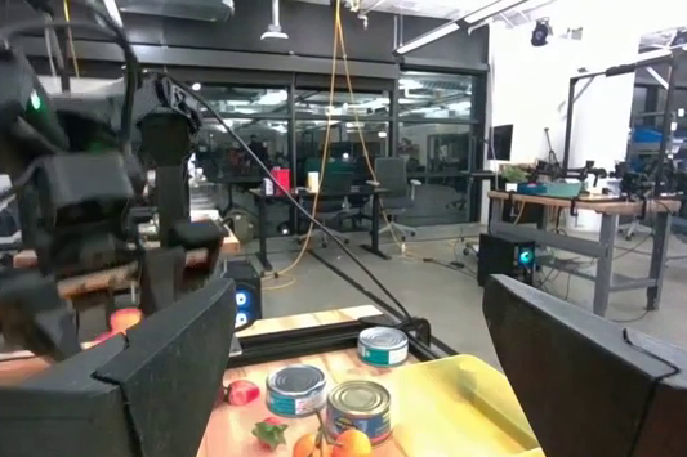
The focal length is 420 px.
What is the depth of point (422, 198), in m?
5.646
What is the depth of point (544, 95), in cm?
536.6
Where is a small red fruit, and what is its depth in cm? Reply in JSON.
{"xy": [268, 430], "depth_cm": 48.2}
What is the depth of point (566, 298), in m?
3.252
